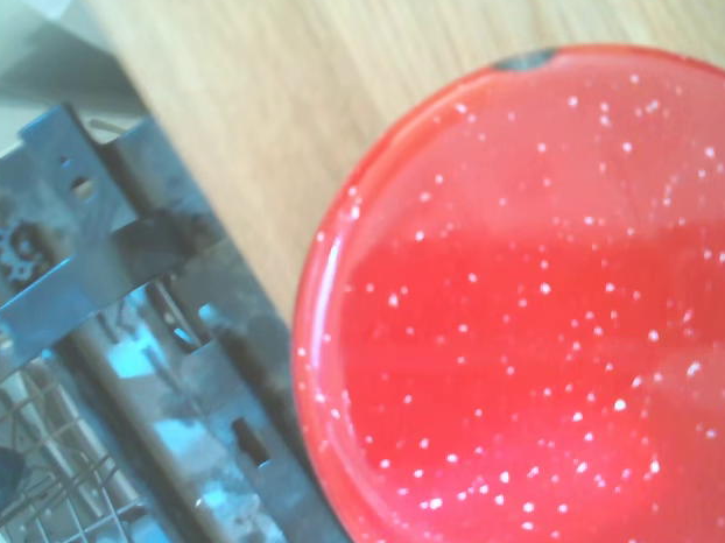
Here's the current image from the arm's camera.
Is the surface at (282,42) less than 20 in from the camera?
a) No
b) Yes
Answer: b
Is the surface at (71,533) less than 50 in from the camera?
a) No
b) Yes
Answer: b
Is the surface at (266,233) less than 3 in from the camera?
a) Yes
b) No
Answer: b
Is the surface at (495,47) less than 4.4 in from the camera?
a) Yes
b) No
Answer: b
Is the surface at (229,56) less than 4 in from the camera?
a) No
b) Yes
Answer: a
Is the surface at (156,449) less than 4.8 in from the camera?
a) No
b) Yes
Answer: a
